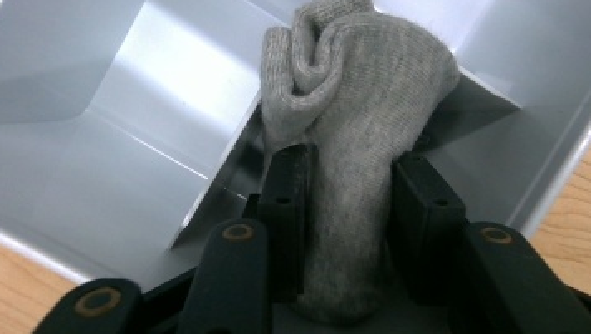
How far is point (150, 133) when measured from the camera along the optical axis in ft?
0.47

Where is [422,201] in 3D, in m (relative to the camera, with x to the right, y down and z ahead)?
(0.025, 0.007, 0.068)

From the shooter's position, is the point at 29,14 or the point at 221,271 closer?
the point at 221,271

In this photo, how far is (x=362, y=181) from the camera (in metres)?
0.08

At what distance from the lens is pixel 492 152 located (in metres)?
0.09

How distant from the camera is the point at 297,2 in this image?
0.449 feet

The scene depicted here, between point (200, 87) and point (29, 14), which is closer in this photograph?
point (29, 14)

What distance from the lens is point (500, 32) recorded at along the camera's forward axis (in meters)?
0.12

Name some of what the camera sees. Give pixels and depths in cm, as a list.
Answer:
- tray [156,82]: 14.1 cm
- rolled grey sock [356,97]: 8.2 cm

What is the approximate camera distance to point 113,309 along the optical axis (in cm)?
5.2

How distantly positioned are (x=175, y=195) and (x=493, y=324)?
0.329ft

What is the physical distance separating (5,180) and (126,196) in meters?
0.03

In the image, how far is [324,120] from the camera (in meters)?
0.09

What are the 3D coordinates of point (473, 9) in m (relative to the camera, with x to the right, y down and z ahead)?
(0.071, -0.063, 0.138)

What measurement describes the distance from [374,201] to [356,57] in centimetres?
3.3

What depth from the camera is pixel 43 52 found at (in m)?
0.11

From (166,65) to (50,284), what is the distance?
102 mm

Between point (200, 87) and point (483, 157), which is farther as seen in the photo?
point (200, 87)
